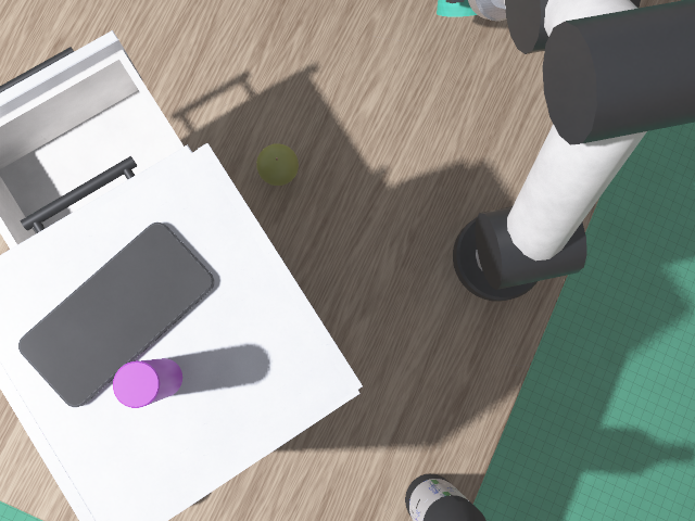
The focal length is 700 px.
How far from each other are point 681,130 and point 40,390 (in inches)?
68.14

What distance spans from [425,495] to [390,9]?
745 mm

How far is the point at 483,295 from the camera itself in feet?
3.420

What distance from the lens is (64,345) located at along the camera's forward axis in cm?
52.8

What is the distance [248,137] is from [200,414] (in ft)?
2.056

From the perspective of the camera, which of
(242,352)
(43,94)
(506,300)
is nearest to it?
(242,352)

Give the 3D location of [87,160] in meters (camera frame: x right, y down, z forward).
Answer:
(-0.299, -0.115, 0.799)

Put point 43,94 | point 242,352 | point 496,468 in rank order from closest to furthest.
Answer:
point 242,352 < point 43,94 < point 496,468

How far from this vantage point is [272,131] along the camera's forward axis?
3.554 feet

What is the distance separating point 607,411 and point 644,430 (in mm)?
101

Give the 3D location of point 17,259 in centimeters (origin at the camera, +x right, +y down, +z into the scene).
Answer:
(-25.7, 0.0, 54.1)

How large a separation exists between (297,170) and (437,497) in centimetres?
50.2

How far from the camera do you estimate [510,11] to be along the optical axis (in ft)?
2.662

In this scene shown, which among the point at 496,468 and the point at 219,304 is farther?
the point at 496,468

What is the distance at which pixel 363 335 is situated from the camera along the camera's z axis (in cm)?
105.5

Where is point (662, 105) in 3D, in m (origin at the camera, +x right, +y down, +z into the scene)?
(0.255, -0.125, 0.562)

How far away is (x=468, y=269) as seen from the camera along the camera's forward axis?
41.02 inches

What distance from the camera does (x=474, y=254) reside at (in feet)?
3.429

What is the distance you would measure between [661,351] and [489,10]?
1.159 m

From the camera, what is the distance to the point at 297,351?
547mm

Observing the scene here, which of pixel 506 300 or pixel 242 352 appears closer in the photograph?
pixel 242 352

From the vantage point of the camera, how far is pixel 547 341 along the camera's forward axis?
5.606 feet
